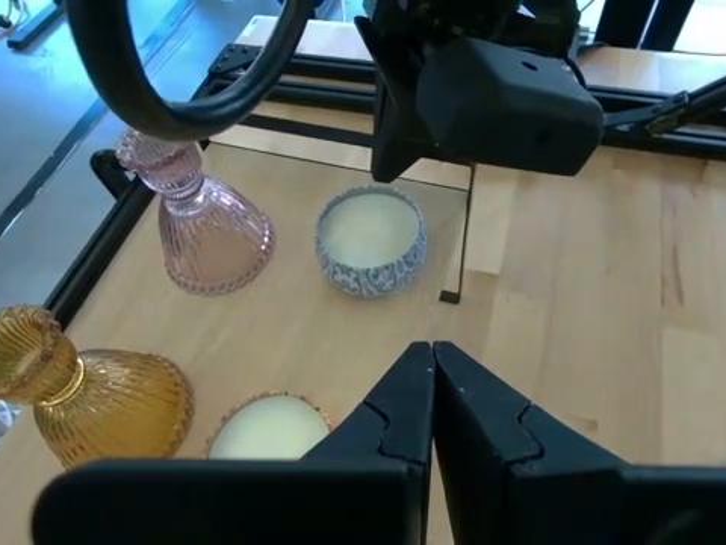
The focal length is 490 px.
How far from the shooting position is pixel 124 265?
0.315 m

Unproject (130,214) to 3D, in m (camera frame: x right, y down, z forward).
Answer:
(-0.243, -0.061, 0.524)

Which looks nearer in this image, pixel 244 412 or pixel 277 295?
pixel 244 412

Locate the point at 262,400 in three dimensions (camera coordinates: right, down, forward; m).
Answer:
(-0.045, 0.058, 0.223)

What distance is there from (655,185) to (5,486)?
56.6 cm

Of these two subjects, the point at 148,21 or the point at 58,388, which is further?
the point at 148,21

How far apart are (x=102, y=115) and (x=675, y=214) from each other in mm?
2150

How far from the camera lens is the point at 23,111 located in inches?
81.70

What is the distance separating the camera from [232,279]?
0.295 meters

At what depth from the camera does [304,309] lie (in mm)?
283

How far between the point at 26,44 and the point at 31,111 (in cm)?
52.9

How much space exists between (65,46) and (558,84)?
2.796 metres

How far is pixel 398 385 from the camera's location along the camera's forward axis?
0.080m

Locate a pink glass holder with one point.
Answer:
(204,220)

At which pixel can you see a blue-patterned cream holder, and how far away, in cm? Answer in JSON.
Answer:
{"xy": [371, 241], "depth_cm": 26.8}

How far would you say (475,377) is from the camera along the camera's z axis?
0.084 meters

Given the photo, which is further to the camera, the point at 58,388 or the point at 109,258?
the point at 109,258

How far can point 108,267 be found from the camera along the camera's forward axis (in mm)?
499

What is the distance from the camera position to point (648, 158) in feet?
1.657

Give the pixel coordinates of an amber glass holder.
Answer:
(74, 397)
